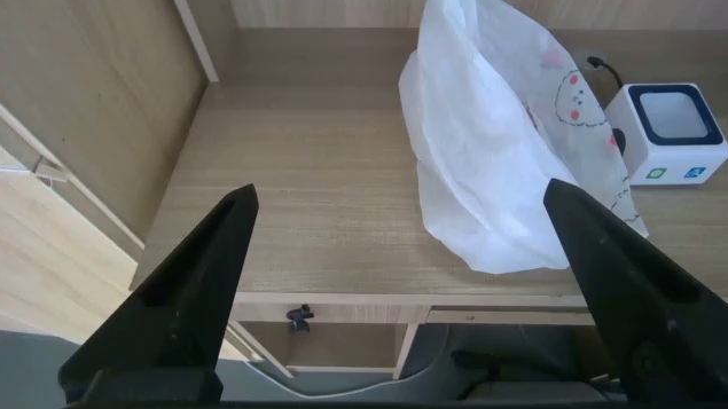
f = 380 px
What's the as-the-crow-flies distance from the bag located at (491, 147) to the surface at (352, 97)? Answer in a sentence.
The real-world distance between the bag located at (491, 147) and the surface at (352, 97) is approximately 0.250 m.
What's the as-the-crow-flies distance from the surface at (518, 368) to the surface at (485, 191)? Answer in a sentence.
The real-world distance between the surface at (518, 368) and the surface at (485, 191) is approximately 0.821 m.
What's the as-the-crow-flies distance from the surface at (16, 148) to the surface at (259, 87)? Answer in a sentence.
The real-world distance between the surface at (16, 148) and the surface at (259, 87) is approximately 0.300 m.
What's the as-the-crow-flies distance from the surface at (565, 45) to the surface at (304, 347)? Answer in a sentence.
The real-world distance between the surface at (565, 45) and the surface at (304, 347) is approximately 0.814 m.
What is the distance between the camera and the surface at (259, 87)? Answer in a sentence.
The camera's distance to the surface at (259, 87) comes out to 0.549 m.
